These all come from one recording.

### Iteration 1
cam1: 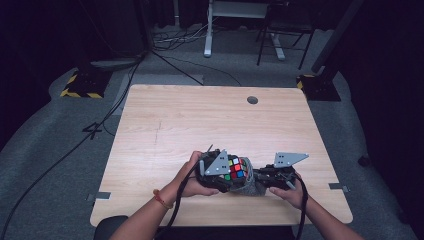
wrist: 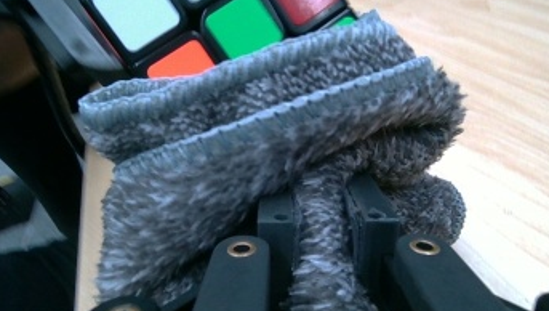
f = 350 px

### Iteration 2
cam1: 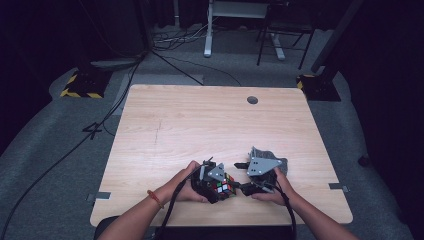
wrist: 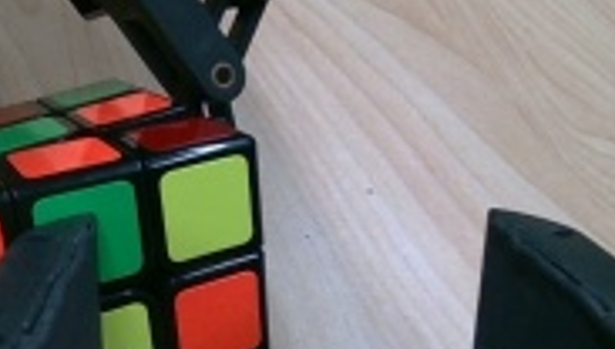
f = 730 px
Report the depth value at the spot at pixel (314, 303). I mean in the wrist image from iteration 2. Around 18.1 cm.
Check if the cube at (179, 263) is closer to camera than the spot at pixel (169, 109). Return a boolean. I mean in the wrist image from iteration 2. true
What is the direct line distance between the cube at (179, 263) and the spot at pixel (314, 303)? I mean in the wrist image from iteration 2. Around 9.1 cm.
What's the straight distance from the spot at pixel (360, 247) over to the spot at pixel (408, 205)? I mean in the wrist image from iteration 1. Around 3.6 cm.
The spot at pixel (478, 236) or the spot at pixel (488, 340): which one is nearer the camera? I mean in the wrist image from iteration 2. Closer: the spot at pixel (488, 340)
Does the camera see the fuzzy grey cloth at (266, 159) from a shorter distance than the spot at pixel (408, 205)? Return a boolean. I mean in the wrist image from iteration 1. true
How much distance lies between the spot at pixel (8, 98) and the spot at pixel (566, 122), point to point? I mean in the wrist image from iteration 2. Roughly 17.2 cm.
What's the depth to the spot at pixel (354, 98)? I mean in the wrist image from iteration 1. I'd estimate 8.2 cm.
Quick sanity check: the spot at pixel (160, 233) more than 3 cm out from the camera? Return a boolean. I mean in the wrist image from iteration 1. true
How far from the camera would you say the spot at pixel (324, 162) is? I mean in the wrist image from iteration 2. The camera is 21.1 cm from the spot at pixel (324, 162).
